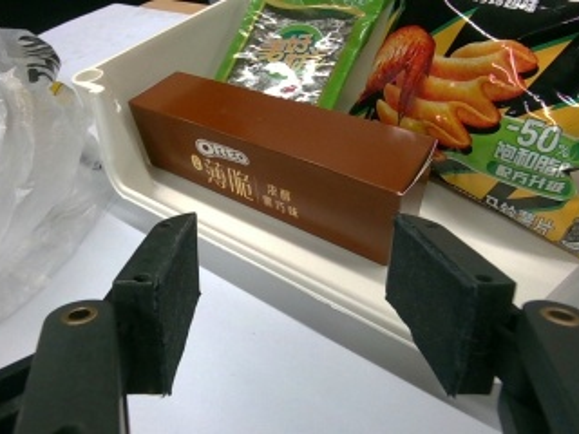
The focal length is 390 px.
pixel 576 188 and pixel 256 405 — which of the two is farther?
pixel 576 188

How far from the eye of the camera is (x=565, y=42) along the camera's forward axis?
0.182 metres

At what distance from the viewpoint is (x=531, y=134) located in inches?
7.35

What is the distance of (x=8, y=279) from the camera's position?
0.212 m

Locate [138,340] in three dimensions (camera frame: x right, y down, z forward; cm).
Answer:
(-2.9, 2.3, 7.2)

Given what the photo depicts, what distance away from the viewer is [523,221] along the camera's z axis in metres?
0.213

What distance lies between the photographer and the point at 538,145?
186 millimetres

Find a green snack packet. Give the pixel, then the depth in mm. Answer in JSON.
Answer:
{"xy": [295, 46], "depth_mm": 287}

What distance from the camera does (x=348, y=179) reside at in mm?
185

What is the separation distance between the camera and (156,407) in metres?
0.165

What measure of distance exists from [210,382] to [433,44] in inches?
7.84

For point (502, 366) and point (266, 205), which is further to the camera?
point (266, 205)

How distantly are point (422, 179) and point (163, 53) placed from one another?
19.3 centimetres

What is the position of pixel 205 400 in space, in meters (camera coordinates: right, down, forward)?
(-0.037, 0.079, 0.167)

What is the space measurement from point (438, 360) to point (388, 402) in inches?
3.58

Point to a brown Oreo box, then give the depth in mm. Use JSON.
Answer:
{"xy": [284, 163], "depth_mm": 201}

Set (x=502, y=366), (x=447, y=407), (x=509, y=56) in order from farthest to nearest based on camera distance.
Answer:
(x=509, y=56) > (x=447, y=407) > (x=502, y=366)

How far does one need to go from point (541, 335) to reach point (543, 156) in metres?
0.150

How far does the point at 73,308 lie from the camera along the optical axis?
0.068 m
